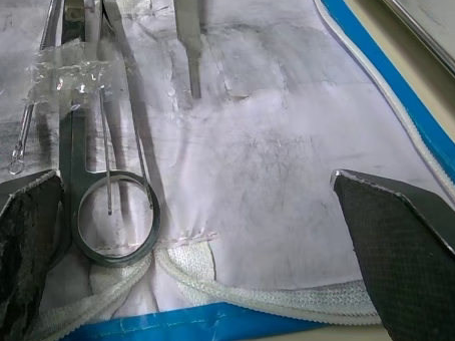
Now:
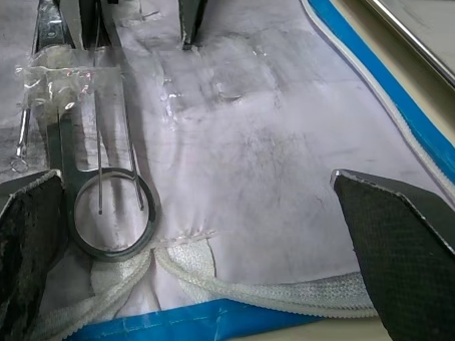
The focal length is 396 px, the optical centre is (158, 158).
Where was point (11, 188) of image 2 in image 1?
on the gripper
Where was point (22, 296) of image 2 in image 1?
on the gripper
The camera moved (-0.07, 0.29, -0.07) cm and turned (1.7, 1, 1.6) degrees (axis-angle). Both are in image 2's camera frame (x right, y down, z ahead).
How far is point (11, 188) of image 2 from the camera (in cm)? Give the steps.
In image 1: it moves with the camera, so can't triangulate
Depth ≈ 8.4 cm
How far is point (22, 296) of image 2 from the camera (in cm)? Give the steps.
In image 1: it moves with the camera, so can't triangulate
Depth ≈ 7.3 cm
